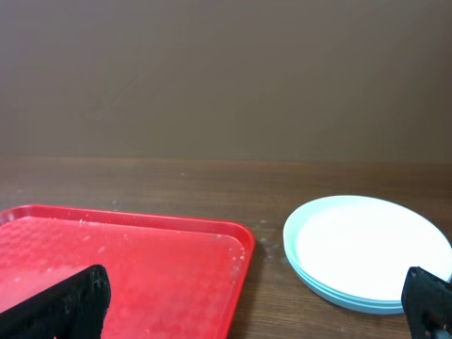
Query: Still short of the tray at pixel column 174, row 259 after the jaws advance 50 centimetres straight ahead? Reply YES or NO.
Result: NO.
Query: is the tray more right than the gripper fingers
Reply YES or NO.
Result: NO.
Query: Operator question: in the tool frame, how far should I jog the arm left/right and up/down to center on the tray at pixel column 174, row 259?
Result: 10.2 centimetres left, 18.7 centimetres down.
